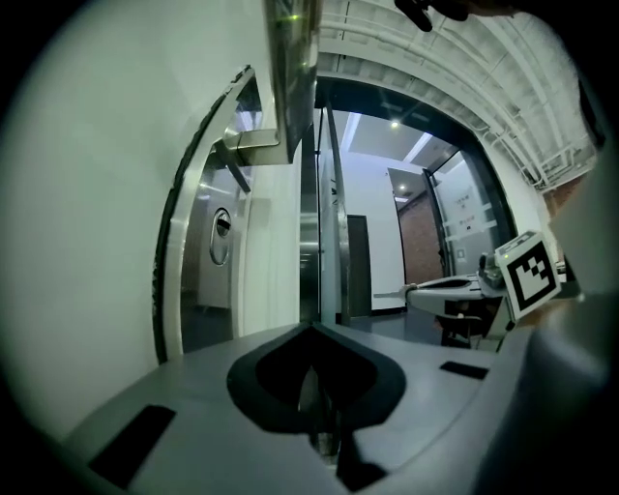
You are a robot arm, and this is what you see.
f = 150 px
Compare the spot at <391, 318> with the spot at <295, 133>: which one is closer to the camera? It looks like the spot at <295, 133> is nearer.
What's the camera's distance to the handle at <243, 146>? The camera is 9.0 cm from the handle at <243, 146>.
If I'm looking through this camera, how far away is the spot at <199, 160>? It's 6.4 cm away.
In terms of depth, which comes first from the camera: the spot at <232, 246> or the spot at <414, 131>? I'd say the spot at <232, 246>.
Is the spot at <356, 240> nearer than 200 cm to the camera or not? no
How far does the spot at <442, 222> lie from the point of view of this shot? About 139.5 cm from the camera.
